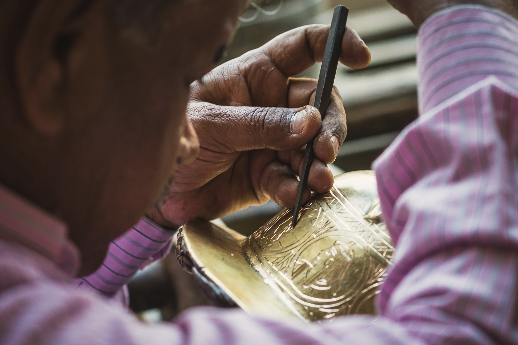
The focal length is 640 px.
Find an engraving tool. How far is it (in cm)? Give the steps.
Pixel: (322, 93)
Endpoints: (293, 226), (343, 6)
Apparent size = √((343 − 293)² + (226 − 6)²) = 226 px
Real size ≈ 13.1 cm
Depth = focal length × real size ÷ apparent size = 640 × 13.1 ÷ 226 = 37.1 cm
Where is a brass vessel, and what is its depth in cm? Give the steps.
Pixel: (298, 256)
Endpoints: (196, 275), (390, 239)
Apparent size = √((390 − 196)² + (275 − 239)²) = 197 px
Real size ≈ 10.4 cm
Depth = focal length × real size ÷ apparent size = 640 × 10.4 ÷ 197 = 33.8 cm
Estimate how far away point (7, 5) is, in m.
0.247
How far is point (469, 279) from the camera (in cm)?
24.8
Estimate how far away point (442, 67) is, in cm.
29.6
